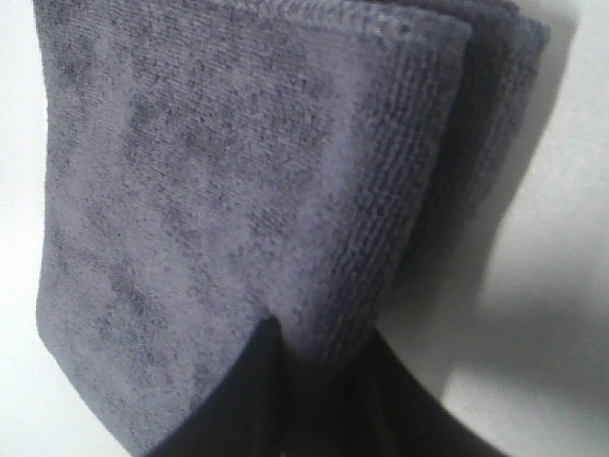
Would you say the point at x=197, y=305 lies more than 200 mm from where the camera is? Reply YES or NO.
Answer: NO.
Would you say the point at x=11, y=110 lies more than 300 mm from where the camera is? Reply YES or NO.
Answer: NO.
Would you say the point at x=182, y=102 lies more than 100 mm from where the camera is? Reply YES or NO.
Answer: YES.
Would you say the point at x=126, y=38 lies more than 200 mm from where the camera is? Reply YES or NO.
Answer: NO.
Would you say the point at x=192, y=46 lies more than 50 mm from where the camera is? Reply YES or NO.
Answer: YES.
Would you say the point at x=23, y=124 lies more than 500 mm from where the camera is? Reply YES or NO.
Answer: NO.
